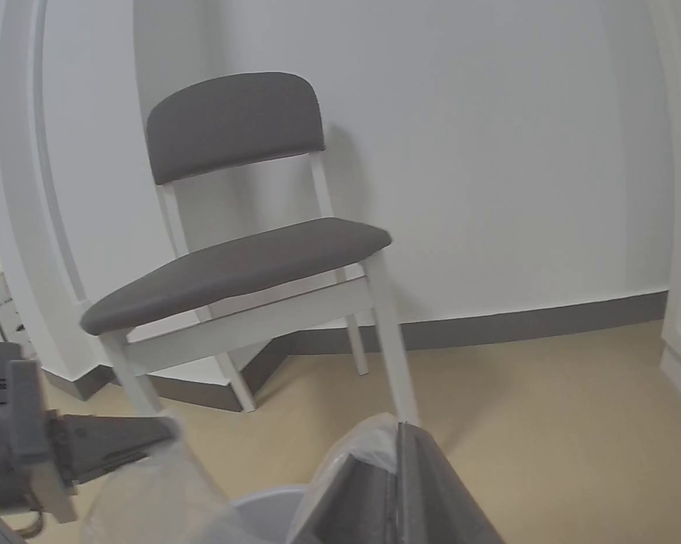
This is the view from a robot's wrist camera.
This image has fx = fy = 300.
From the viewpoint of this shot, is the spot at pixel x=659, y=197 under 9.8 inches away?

No.

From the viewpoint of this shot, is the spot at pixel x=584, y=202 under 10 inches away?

No.

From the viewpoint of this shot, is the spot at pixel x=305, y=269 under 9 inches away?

No.

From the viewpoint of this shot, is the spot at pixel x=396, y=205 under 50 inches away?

Yes.

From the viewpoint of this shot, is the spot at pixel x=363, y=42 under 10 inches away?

No.

